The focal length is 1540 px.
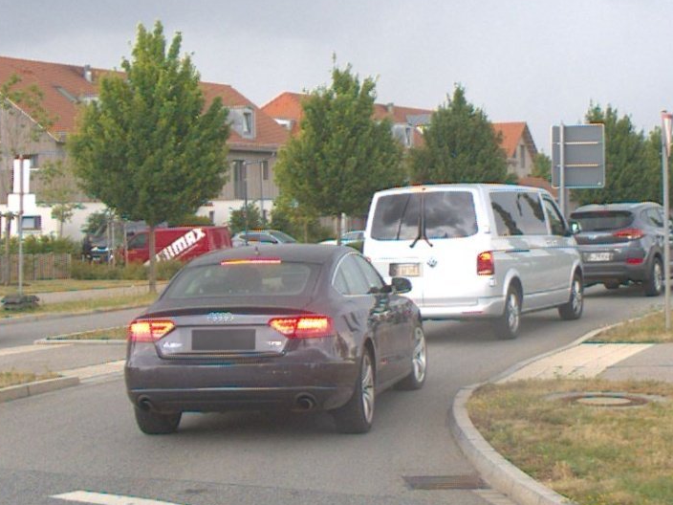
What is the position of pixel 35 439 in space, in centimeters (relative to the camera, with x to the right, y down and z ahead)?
(-233, 138, 1194)

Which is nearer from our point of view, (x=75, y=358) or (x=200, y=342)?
(x=200, y=342)

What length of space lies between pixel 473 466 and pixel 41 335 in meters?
14.9

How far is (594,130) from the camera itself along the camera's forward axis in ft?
238

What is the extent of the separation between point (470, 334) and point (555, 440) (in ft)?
34.9

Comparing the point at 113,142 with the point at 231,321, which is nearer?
the point at 231,321

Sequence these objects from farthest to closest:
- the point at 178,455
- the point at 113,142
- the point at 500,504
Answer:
the point at 113,142
the point at 178,455
the point at 500,504

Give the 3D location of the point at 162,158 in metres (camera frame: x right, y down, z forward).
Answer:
(-4.52, -2.33, 40.10)

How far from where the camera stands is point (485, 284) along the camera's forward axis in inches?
758

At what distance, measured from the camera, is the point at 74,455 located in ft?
36.1

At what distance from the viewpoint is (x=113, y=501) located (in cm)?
901

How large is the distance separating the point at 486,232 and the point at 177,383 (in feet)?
29.0

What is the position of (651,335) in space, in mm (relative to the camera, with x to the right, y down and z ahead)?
(3791, 950, 18612)

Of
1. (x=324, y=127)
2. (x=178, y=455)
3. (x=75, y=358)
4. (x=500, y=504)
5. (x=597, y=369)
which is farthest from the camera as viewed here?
(x=324, y=127)

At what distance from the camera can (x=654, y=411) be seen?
1160cm

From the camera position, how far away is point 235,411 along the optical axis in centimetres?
1122

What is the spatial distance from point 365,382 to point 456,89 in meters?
52.7

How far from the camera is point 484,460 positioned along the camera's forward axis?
1015 cm

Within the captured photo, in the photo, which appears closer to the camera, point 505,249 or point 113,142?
point 505,249

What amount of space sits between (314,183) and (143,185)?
12603 mm

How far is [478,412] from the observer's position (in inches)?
475

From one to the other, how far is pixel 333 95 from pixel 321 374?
41720 millimetres

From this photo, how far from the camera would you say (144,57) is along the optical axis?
136ft
